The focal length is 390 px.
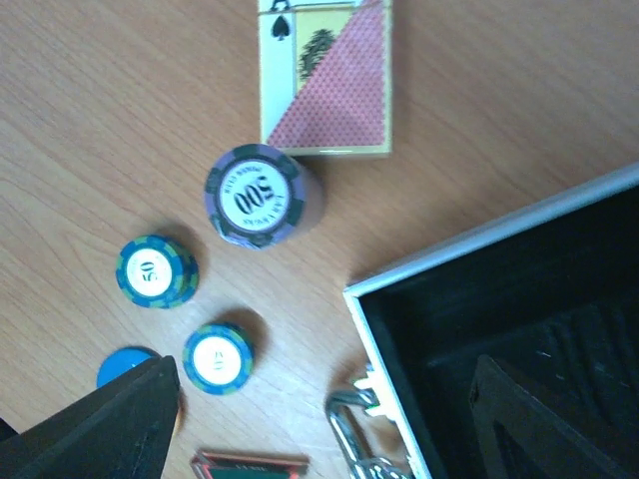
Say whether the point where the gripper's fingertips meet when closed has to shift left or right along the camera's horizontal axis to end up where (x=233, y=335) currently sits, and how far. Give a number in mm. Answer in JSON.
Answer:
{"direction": "left", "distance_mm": 48}

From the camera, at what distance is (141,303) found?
0.21 meters

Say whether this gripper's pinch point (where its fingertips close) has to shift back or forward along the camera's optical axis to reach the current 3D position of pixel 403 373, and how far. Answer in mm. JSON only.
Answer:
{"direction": "forward", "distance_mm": 87}

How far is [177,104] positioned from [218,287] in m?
0.11

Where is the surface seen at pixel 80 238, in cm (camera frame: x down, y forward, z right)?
(-0.1, 23.4, -14.5)

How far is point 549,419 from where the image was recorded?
0.208ft

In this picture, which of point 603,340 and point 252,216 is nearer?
point 252,216

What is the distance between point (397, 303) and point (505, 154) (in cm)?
9.6

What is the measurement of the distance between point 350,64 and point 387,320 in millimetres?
124

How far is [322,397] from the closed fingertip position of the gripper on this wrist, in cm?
14.2

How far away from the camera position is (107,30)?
0.22 meters

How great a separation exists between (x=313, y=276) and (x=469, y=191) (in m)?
0.10

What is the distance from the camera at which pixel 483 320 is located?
0.20 meters

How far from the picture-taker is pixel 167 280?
211 millimetres

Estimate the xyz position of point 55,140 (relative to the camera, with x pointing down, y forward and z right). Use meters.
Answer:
(-0.059, 0.231, -0.158)

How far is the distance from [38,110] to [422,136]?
0.736ft

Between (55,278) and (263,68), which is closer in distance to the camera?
(263,68)

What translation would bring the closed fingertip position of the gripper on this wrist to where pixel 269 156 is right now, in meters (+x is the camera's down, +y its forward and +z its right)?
(-0.065, 0.051, -0.020)

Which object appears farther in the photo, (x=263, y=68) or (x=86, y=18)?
(x=86, y=18)

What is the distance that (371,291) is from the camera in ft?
0.60

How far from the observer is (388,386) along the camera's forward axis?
0.18m

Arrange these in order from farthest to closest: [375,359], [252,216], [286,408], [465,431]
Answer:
1. [286,408]
2. [465,431]
3. [375,359]
4. [252,216]

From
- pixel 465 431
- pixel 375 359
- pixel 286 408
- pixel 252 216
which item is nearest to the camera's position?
pixel 252 216

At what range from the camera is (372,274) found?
20.6 cm

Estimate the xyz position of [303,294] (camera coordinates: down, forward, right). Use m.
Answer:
(0.032, 0.221, -0.010)

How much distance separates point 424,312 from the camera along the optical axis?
206 millimetres

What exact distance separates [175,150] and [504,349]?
208 mm
